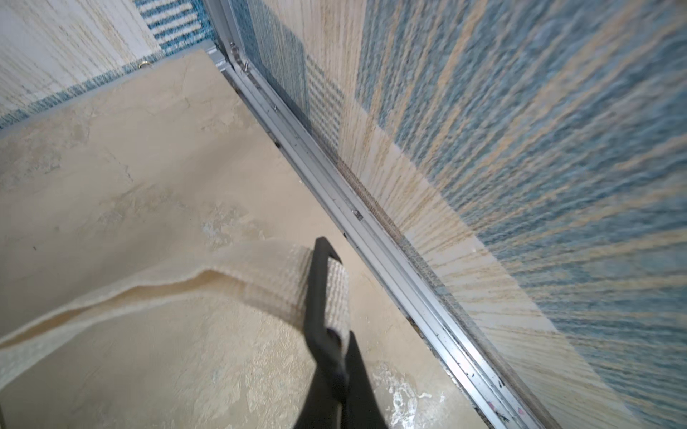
| depth at the point at (157, 101) | 33.2 cm |
| camera range to the point at (568, 43) | 9.0 cm |
| the point at (383, 107) depth estimate | 20.3 cm |
| sensor-to-point at (189, 240) distance | 27.4 cm |
| which farther the point at (520, 220) vs the point at (534, 77) | the point at (520, 220) |
| distance from camera to the point at (402, 34) | 14.9 cm |
